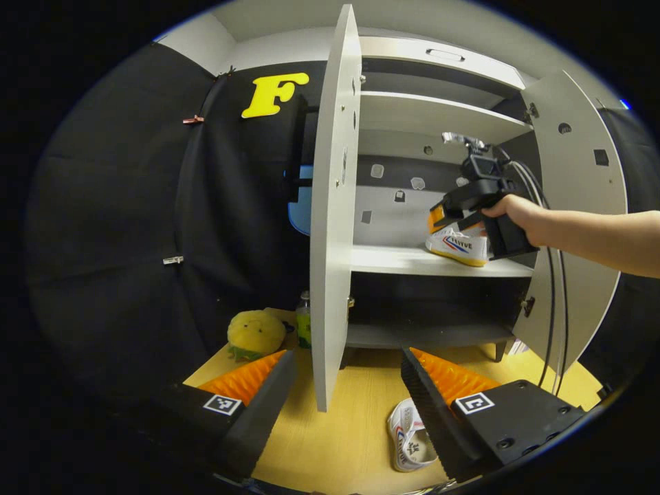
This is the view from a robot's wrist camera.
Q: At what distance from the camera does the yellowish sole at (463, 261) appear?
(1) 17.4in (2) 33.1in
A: (1) 17.4in
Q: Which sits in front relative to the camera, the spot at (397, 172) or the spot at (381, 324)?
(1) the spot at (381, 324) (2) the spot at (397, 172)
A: (1) the spot at (381, 324)
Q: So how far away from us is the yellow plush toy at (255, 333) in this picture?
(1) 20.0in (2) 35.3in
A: (1) 20.0in
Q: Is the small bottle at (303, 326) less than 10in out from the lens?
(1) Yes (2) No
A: (2) No
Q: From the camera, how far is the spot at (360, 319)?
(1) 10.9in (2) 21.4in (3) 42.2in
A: (2) 21.4in
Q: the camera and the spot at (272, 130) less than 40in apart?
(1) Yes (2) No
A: (1) Yes
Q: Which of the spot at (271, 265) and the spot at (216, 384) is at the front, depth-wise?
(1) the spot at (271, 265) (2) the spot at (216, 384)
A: (2) the spot at (216, 384)
